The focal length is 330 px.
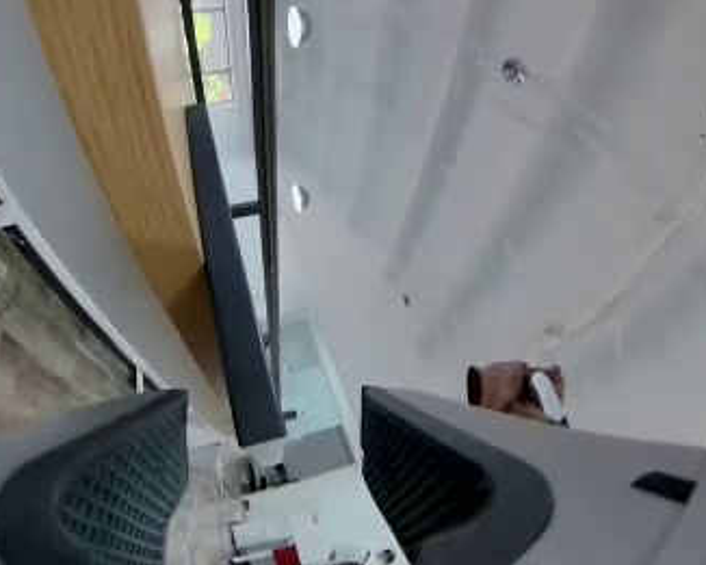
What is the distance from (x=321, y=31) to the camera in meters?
5.71

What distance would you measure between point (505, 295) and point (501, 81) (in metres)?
2.33

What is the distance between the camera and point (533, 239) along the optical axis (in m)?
3.27

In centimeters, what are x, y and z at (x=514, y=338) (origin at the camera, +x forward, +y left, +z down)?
(372.6, -183.5, 65.8)

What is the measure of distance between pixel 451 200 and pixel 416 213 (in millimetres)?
777

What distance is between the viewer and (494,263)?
3.83 meters

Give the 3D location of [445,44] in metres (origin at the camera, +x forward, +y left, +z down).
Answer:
(3.559, -1.296, -2.933)

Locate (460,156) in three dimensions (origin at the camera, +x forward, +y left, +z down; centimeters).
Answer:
(395.1, -138.3, -152.6)

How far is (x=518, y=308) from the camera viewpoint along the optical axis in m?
3.61

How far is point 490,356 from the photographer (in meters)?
4.11

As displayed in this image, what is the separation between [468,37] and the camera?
10.568 ft

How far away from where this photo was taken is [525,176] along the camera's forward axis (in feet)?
10.45

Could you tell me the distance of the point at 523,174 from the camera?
3.20 metres

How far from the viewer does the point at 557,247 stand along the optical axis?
3026 millimetres

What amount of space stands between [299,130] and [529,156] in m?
6.27

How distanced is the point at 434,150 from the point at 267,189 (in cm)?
371.8
